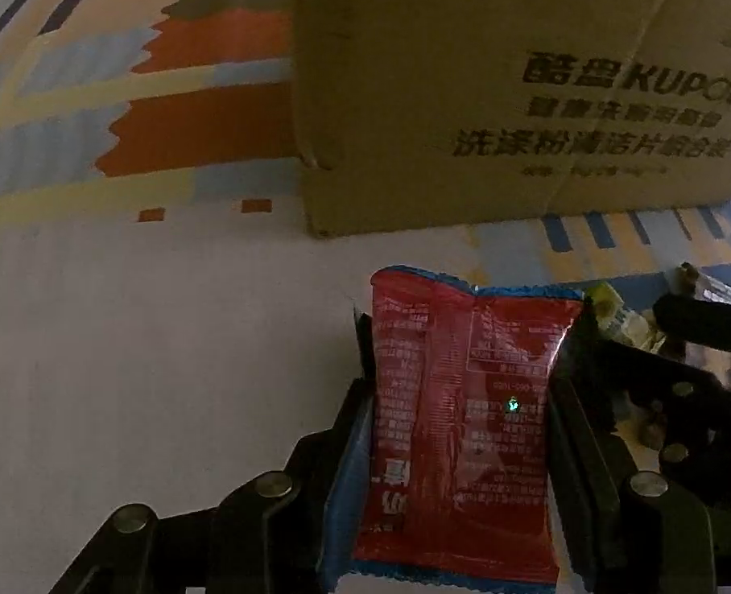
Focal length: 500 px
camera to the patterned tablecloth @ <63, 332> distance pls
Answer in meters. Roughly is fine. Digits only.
0.18

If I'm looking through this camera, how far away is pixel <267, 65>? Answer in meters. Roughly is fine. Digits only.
0.26

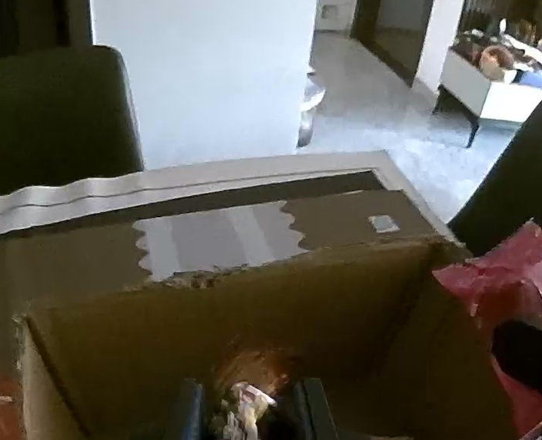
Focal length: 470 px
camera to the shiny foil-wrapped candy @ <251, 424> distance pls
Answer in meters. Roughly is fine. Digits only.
0.10

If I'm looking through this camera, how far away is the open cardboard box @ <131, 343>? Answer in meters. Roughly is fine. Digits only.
0.23

